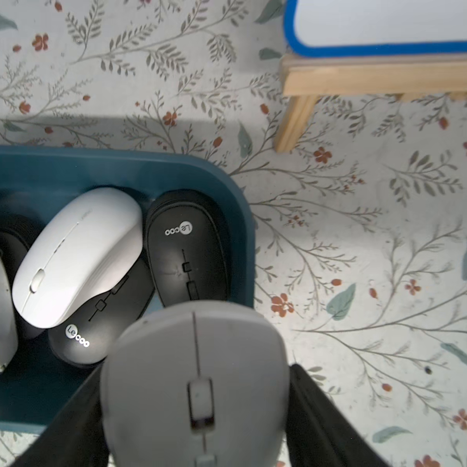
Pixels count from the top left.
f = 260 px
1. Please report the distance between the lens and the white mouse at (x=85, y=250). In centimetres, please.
About 18.0 cm
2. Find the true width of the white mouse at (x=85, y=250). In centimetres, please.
About 6.4 cm
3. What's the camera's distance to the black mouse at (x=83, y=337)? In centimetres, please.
About 19.4 cm
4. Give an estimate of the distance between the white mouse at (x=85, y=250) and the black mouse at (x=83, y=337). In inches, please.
About 2.5 in
